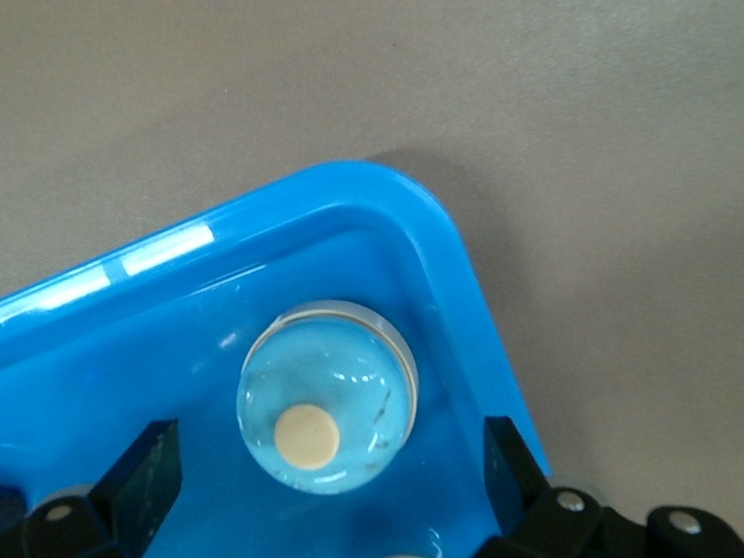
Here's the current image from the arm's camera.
(1) to get to the blue bell at pixel (x=327, y=396), which way does the gripper go and how far on each axis
Solution: The arm brings its fingertips to the blue bell at pixel (x=327, y=396) by translating the gripper 0.0 centimetres to the left, 1.6 centimetres up and 1.2 centimetres back.
